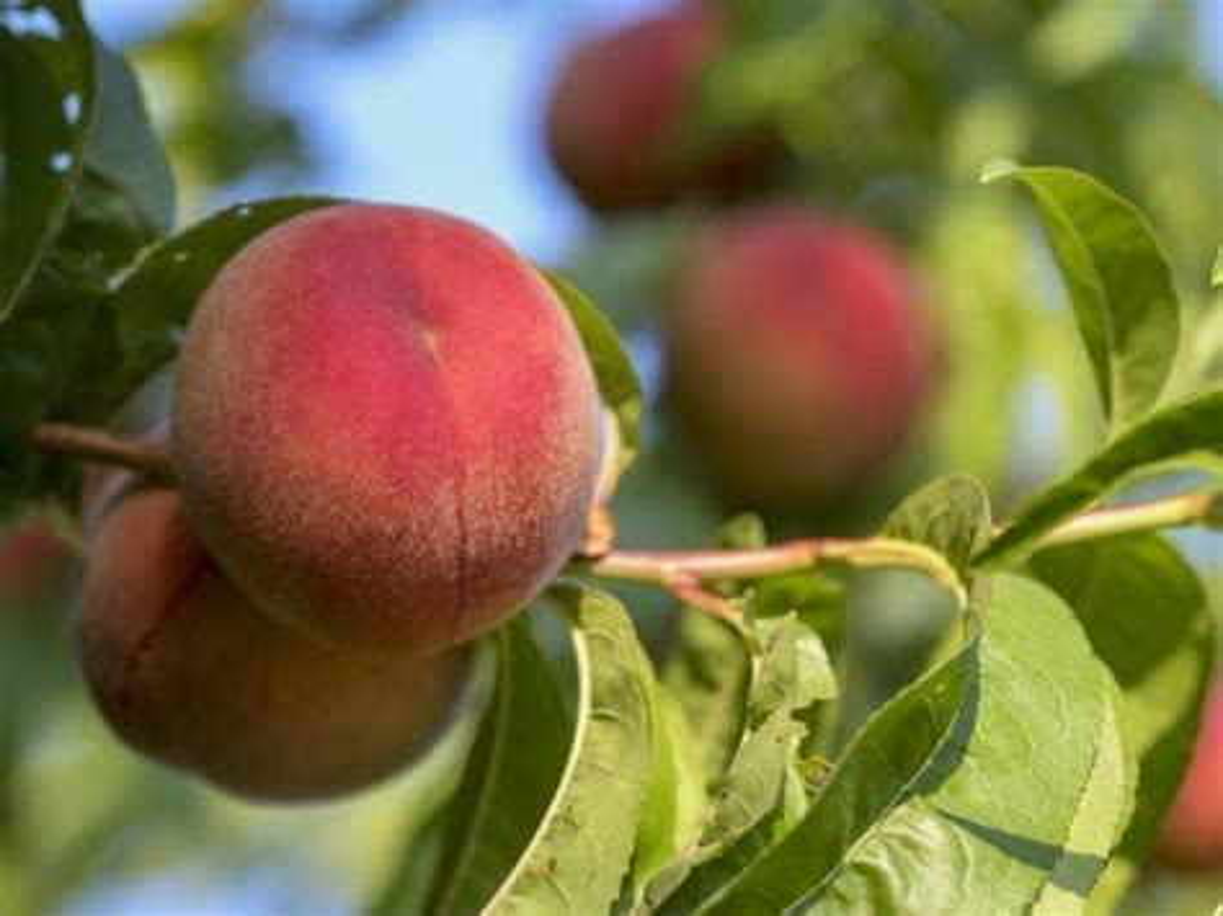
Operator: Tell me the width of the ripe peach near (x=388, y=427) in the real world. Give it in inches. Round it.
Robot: Roughly 3 in
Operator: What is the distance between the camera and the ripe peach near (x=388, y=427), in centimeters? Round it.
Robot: Roughly 63 cm
